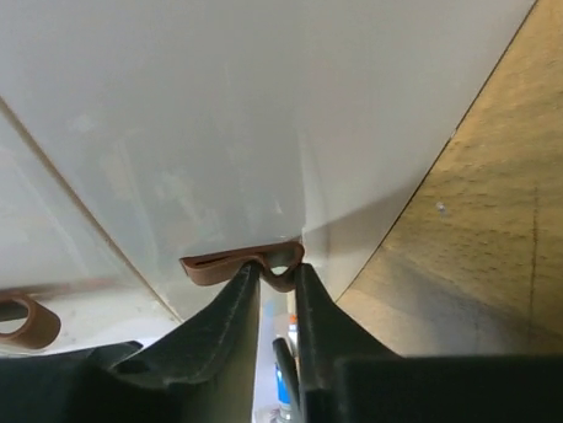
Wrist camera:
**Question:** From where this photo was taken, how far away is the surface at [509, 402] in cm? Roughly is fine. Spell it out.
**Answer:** Three centimetres

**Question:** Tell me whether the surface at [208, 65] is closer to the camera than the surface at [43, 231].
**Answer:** Yes

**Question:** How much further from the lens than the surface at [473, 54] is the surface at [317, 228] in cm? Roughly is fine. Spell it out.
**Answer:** Six centimetres

